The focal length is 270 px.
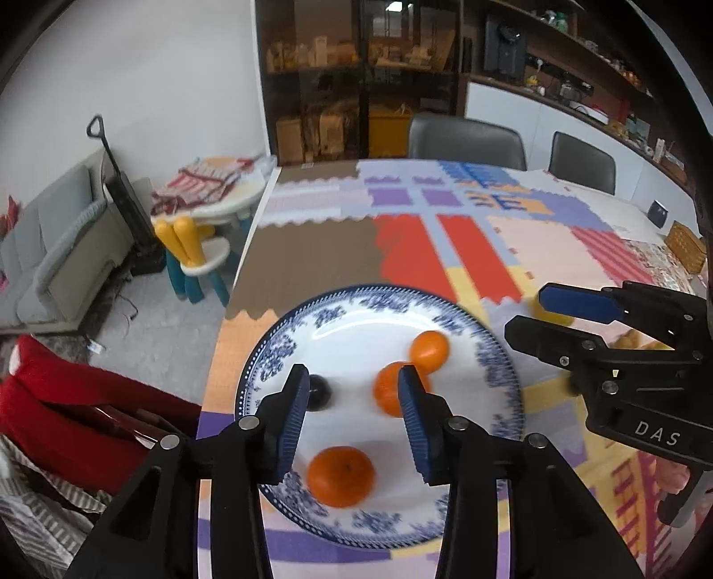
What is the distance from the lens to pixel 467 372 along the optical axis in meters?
0.201

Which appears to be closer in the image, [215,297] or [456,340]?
[456,340]

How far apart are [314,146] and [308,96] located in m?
0.252

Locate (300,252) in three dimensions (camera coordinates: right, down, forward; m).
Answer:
(-0.063, -0.060, 0.319)

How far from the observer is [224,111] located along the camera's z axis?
1.066 m

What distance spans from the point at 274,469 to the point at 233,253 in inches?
54.13

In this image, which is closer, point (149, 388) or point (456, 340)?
point (456, 340)

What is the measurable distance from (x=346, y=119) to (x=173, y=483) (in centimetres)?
132.0

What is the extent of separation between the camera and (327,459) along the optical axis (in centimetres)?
13.6

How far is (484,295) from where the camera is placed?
26.5 cm

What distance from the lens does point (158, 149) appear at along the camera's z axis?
111.6cm

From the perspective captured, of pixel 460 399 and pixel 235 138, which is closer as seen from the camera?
pixel 460 399

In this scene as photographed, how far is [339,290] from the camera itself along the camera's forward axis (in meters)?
0.252

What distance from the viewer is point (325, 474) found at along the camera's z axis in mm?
129

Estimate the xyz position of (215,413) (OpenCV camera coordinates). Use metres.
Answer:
(-0.107, 0.086, 0.181)

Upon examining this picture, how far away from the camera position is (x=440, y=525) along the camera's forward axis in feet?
0.395

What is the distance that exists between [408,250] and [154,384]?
3.926 feet

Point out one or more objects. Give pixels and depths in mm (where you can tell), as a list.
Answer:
- red-draped chair (67, 401)
- wicker basket (686, 247)
- colourful patchwork cloth (446, 232): 345 mm
- blue-patterned white plate (357, 307): 244 mm
- dark plum (321, 392): 180 mm
